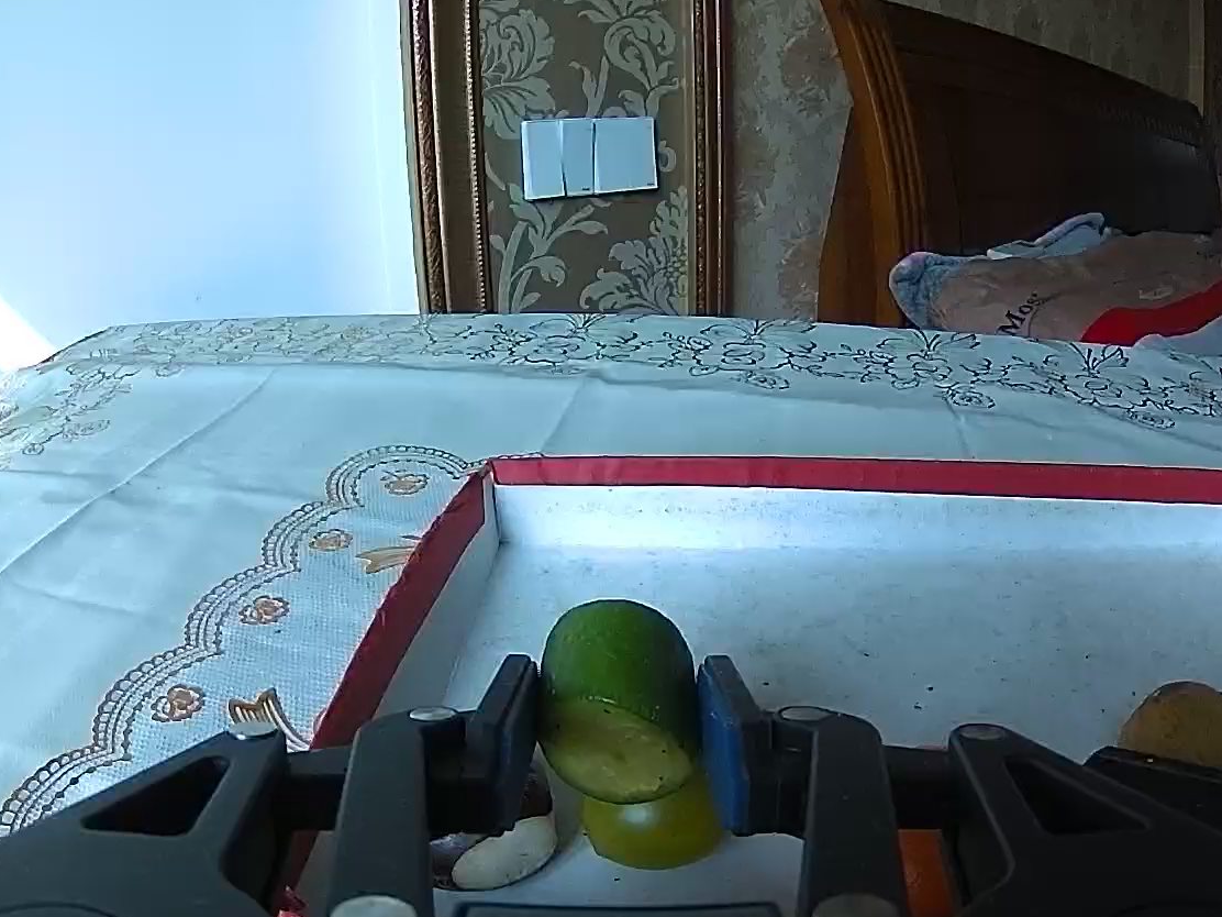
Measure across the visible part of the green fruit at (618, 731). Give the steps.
True size ≈ 4.1 cm
Opposite edges: (618, 600), (618, 803)
Size in pixels = 803 − 600 = 203 px
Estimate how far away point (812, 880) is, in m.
0.067
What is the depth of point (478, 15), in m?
0.764
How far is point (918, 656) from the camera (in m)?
0.242
